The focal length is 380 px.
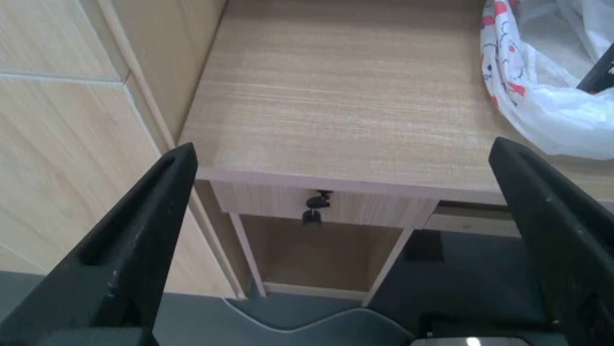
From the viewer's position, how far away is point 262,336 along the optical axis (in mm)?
970

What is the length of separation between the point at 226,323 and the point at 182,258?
12.96 inches

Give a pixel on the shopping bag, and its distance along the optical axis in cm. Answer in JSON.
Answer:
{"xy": [566, 128], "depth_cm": 39.3}

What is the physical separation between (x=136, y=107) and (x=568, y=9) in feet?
1.94

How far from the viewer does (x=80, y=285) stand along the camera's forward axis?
7.4 cm

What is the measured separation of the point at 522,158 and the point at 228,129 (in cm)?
36.6

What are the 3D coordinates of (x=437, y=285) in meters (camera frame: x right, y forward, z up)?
(0.359, 1.048, -0.310)

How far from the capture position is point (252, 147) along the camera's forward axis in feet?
1.41

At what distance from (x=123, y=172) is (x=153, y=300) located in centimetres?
40.9

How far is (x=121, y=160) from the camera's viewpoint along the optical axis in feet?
1.43

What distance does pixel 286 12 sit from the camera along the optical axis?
567 millimetres

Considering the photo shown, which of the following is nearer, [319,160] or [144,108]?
[144,108]

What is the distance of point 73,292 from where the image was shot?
7.3cm

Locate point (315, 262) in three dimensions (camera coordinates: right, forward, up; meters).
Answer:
(0.021, 0.954, -0.224)

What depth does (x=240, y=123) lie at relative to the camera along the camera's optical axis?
0.45 metres

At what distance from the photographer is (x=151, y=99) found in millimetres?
371

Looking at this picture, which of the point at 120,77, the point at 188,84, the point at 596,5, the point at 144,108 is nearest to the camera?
the point at 120,77

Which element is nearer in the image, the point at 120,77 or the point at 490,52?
the point at 120,77
